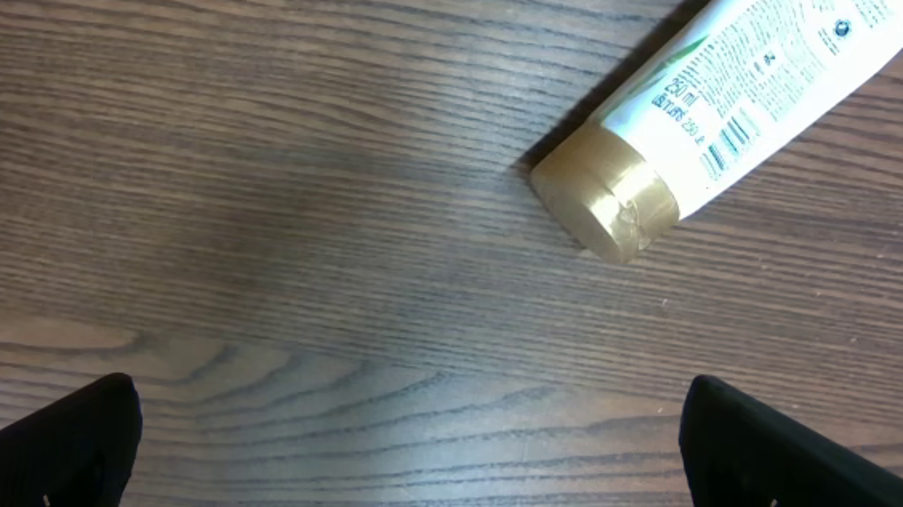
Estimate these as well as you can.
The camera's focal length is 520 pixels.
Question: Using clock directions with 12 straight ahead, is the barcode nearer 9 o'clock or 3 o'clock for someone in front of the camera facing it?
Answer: 9 o'clock

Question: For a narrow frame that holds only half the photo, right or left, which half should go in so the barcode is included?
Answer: Right

